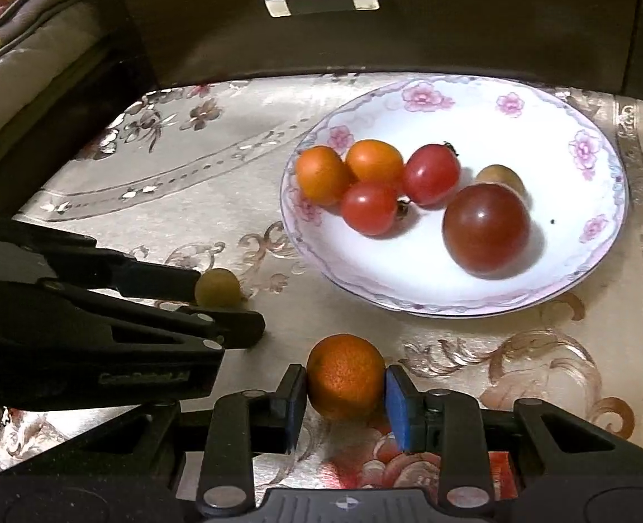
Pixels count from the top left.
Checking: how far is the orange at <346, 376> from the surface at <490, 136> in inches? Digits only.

7

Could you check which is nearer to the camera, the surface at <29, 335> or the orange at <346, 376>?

surface at <29, 335>

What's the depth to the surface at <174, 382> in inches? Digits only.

5

